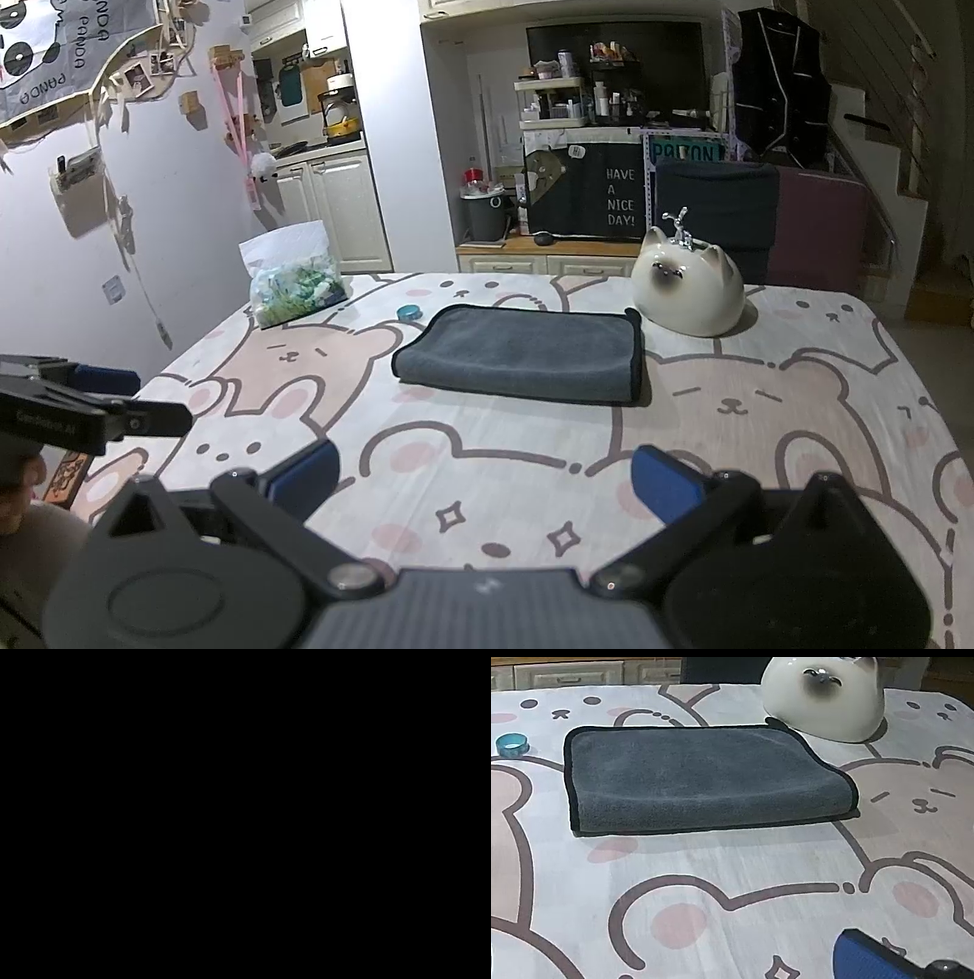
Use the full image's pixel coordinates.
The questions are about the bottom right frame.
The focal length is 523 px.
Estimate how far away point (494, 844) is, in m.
0.472
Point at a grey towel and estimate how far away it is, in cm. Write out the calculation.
Pixel: (706, 778)
Edges: (565, 783), (840, 771)
Apparent size = sqrt((840 - 565)^2 + (783 - 771)^2) = 275 px
Real size: about 30.0 cm
Distance = focal length * real size / apparent size = 523 * 30.0 / 275 = 57.1 cm
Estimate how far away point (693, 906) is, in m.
0.429
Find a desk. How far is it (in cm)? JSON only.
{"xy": [594, 904], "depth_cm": 42.4}
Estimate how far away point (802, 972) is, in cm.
38.2
